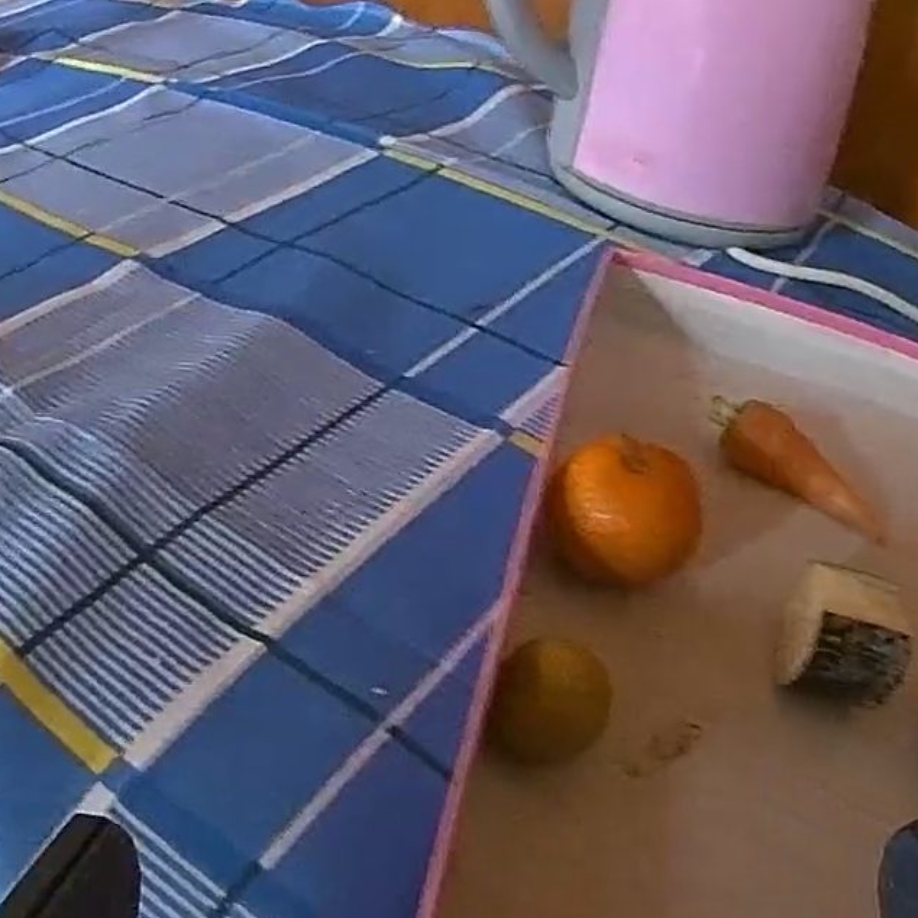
> If you widened the canvas to add room next to the green fruit @ x=548, y=702 on the side away from the carrot, which edge would you extend, left or right?
(A) left (B) right
(A)
> After the wrist spins the camera half a turn around its viewing axis, where would the green fruit @ x=548, y=702 be relative to the carrot: right or left?
(A) right (B) left
(A)
> If pixel size alone were used to judge real size, would that method overestimate or underestimate the pink kettle relative to the orange @ x=624, y=510?
(A) overestimate (B) underestimate
(B)
